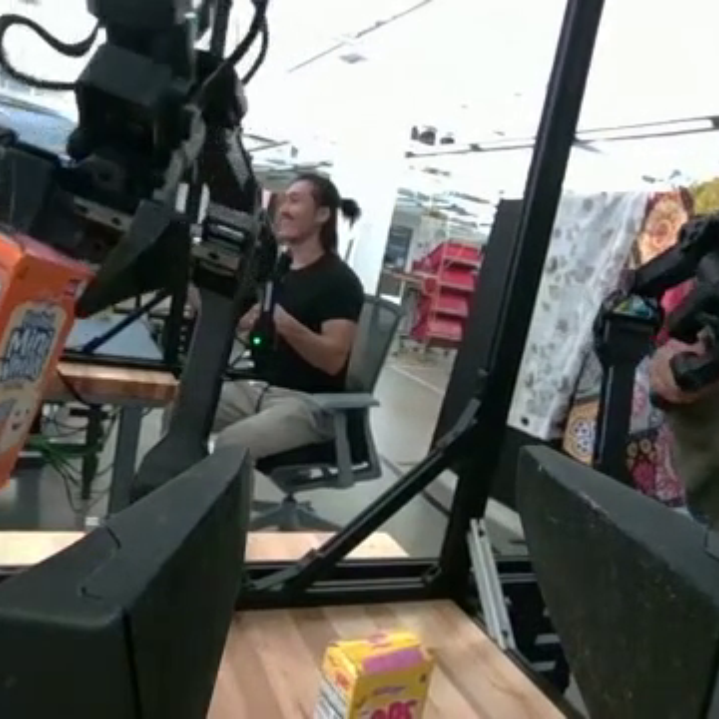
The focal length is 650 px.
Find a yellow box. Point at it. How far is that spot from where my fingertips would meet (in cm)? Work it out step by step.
Where the fingertips would meet: at (393, 478), depth ≈ 11.0 cm
Yellow box: at (376, 668), depth ≈ 46.9 cm
Forward = object depth - fingertip depth = 46.9 - 11.0 = 35.9 cm
Right of the fingertips ≈ 2.1 cm
Down from the fingertips ≈ 20.2 cm
Total distance = sqrt(forward^2 + right^2 + down^2) = sqrt(35.9^2 + 2.1^2 + 20.2^2) = 41.2 cm
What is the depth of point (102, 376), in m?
1.65
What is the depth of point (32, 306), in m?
0.29
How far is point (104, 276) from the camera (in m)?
0.34
